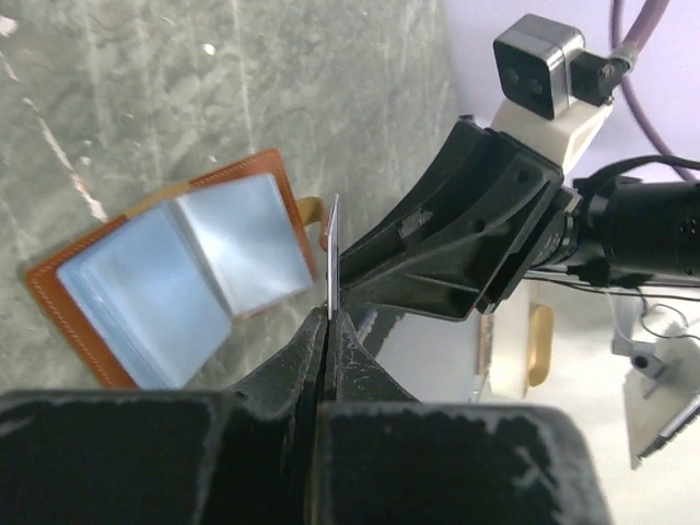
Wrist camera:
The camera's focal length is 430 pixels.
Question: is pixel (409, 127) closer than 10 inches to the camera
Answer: no

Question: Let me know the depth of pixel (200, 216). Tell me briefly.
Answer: I'd say 10.0 inches.

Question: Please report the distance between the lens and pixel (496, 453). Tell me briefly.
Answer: 1.2 inches, roughly.

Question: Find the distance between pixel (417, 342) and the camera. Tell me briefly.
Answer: I'd say 23.6 inches.

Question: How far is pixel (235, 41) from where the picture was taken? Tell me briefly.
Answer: 11.3 inches or so.

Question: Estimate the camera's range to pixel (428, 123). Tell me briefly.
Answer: The camera is 23.2 inches from pixel (428, 123).

